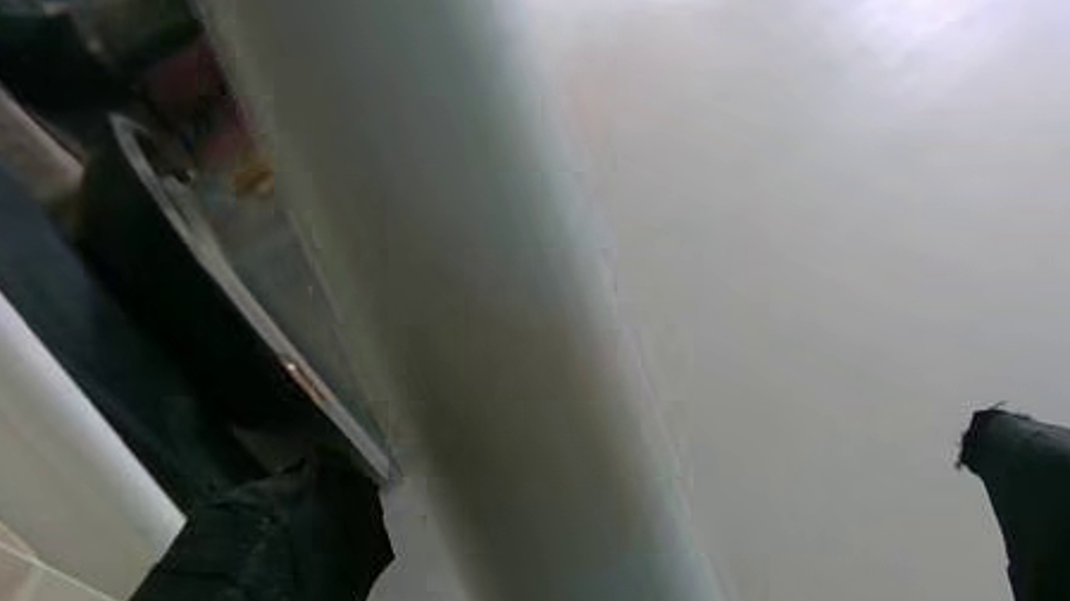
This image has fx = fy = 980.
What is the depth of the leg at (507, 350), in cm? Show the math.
Real size: about 2.3 cm
Endpoints: (391, 398), (607, 310)
Size in the image = sqrt((607 - 391)^2 + (398 - 310)^2) = 233 px
Depth = focal length * real size / size in the image = 980 * 2.3 / 233 = 9.7 cm
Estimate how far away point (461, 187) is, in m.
0.086
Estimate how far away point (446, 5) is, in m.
0.083
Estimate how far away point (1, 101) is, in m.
0.804
